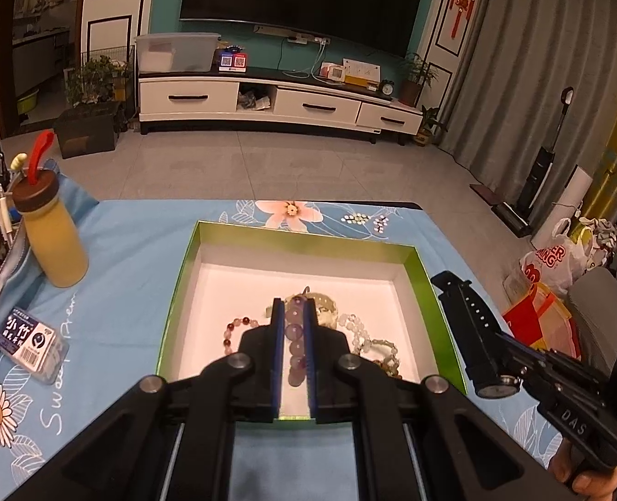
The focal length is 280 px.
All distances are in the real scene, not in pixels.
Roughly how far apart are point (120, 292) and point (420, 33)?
100.64 inches

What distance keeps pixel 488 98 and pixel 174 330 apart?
2.695 metres

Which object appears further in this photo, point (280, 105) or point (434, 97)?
point (434, 97)

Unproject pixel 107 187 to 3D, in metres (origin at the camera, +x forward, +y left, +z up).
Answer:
(1.045, 0.928, 0.283)

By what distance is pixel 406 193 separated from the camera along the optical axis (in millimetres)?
1609

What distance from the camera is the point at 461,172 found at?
7.172ft

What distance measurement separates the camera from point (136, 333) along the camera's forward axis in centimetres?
25.8

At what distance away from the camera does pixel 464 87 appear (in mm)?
2016

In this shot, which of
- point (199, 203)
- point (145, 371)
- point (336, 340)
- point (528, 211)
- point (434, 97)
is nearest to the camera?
point (336, 340)

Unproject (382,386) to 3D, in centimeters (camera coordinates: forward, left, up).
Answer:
(7.0, -2.1, -3.8)

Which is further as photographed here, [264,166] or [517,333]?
[264,166]

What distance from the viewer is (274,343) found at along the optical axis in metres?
0.092

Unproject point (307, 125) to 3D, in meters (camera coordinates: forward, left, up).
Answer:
(1.801, -0.003, 0.855)

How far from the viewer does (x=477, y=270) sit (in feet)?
4.037

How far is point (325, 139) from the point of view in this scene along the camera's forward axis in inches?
74.00

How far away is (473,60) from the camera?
1.809m

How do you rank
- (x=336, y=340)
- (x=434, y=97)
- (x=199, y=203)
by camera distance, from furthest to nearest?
(x=434, y=97) → (x=199, y=203) → (x=336, y=340)

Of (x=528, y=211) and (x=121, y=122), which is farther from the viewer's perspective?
(x=528, y=211)

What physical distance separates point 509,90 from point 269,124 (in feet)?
6.503

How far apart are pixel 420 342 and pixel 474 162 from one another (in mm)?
2461

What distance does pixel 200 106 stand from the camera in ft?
4.672

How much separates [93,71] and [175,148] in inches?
30.33

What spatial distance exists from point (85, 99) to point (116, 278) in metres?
1.682
